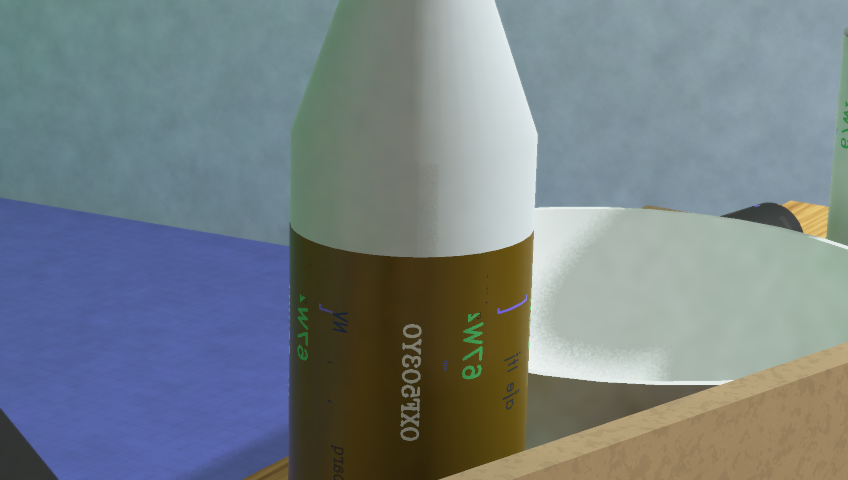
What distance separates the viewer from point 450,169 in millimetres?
448

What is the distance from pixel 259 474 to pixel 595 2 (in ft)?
8.779

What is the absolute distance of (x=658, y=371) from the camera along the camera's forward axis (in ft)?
2.237

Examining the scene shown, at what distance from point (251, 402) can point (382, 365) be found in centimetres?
239.5

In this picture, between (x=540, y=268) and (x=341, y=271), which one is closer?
(x=341, y=271)

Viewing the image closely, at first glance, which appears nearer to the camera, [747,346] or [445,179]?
[445,179]

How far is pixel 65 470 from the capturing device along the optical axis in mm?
2575

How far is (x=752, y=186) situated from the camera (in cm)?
318.5

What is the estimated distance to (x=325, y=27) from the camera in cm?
347.7

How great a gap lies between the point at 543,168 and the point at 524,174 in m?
2.893

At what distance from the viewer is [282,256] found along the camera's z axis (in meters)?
3.557

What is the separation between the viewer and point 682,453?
47.0 centimetres

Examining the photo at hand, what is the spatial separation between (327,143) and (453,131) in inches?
1.17

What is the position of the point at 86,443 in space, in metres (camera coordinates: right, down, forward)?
(-0.461, 0.278, 2.667)

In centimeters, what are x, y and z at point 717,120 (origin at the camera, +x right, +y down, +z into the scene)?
(47.9, -19.5, 318.6)

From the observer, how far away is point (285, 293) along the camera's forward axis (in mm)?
3342

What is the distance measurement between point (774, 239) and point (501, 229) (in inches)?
9.62

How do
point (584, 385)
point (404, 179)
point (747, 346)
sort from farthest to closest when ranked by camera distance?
point (747, 346), point (584, 385), point (404, 179)

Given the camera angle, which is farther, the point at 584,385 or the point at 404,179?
the point at 584,385

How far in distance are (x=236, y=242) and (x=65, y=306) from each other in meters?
0.476

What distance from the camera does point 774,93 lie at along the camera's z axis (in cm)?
313.2

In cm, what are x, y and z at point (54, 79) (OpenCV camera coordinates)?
(-71.5, -31.0, 377.7)

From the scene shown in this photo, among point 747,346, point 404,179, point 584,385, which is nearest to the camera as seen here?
point 404,179
